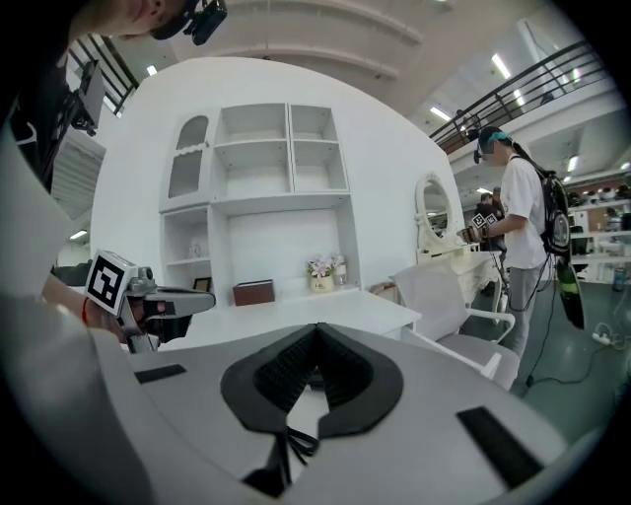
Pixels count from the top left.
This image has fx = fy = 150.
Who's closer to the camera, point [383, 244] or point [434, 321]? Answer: point [434, 321]
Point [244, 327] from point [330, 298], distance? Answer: 39.9 cm
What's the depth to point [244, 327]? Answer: 44.4 cm
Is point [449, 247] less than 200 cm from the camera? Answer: yes
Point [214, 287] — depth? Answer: 58.8 cm
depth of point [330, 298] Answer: 68.9 cm
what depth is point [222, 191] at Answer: 74.4 cm
